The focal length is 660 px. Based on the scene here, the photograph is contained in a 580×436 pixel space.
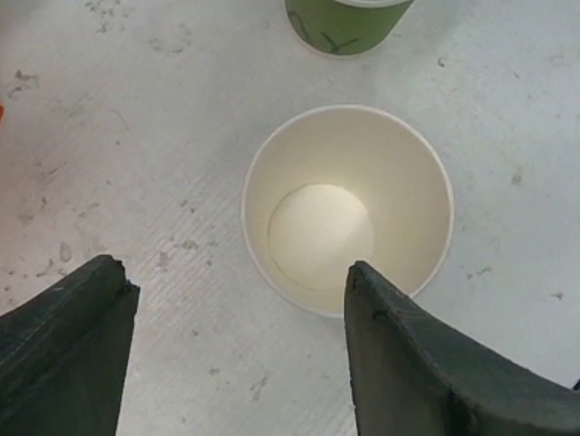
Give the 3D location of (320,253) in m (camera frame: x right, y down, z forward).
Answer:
(0.017, 0.020, 0.377)

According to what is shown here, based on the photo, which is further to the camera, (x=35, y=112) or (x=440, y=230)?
(x=35, y=112)

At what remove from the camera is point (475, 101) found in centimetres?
39.6

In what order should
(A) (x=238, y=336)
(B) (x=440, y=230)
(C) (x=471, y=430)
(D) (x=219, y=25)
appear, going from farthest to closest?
(D) (x=219, y=25), (A) (x=238, y=336), (B) (x=440, y=230), (C) (x=471, y=430)

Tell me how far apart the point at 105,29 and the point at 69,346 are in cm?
32.7

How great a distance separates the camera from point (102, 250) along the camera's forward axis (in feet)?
1.216

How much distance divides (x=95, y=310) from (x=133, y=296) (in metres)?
0.035

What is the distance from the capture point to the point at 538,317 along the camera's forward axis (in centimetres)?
38.1

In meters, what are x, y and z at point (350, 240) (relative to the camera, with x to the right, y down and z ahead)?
(0.034, 0.012, 0.378)

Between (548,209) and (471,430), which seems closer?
(471,430)

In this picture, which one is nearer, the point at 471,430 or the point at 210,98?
the point at 471,430

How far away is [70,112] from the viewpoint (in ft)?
1.249

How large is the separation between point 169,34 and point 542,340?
0.917 ft

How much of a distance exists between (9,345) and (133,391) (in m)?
0.286

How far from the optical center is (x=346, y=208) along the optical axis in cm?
38.0

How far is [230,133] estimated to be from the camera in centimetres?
38.5

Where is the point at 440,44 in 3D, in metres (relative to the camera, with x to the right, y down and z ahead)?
(0.090, -0.104, 0.399)

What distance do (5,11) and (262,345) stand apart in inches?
9.91

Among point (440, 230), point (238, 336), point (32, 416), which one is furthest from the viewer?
point (238, 336)

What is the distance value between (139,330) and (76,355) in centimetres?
27.0

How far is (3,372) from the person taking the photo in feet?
0.265

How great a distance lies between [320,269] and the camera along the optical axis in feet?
1.234

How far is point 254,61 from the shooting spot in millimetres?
391
